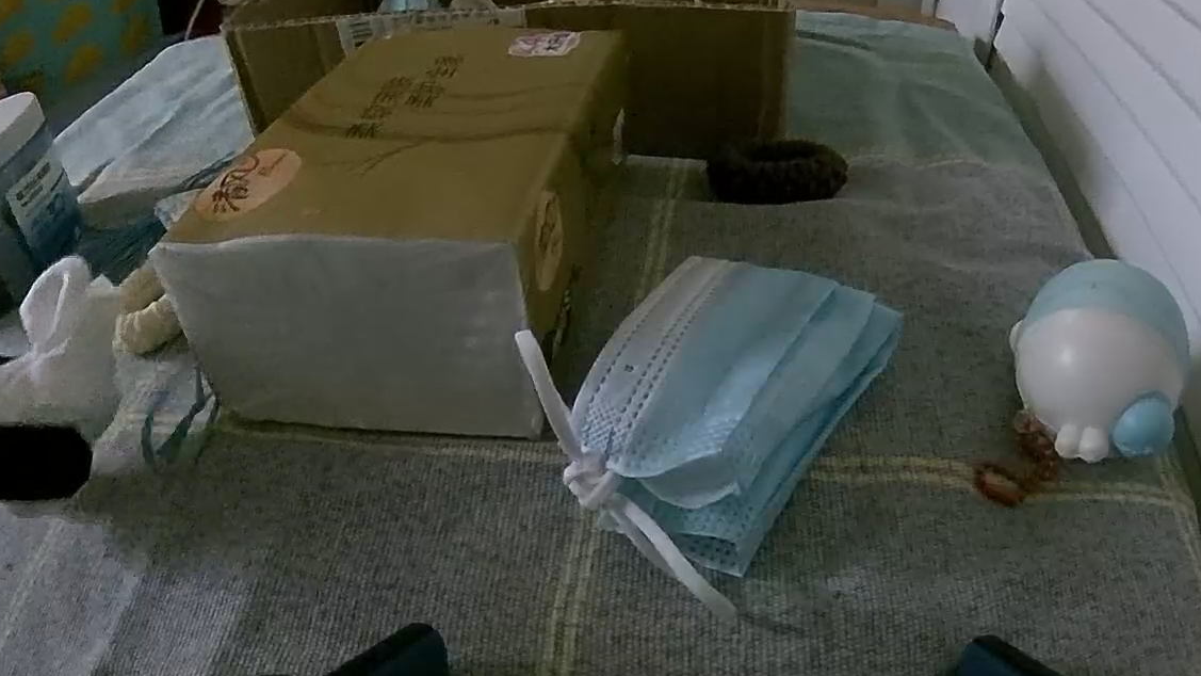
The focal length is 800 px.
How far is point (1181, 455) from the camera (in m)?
0.201
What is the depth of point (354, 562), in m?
0.163
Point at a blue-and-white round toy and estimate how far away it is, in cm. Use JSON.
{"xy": [1103, 337], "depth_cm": 16.7}
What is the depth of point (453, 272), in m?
0.152
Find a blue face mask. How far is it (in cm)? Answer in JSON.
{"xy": [694, 429], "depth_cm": 15.7}
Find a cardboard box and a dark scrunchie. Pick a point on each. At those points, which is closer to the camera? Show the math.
Cardboard box: pixel (362, 270), depth: about 15.2 cm
Dark scrunchie: pixel (753, 174), depth: about 24.5 cm
Depths: 15.2 < 24.5
Answer: cardboard box
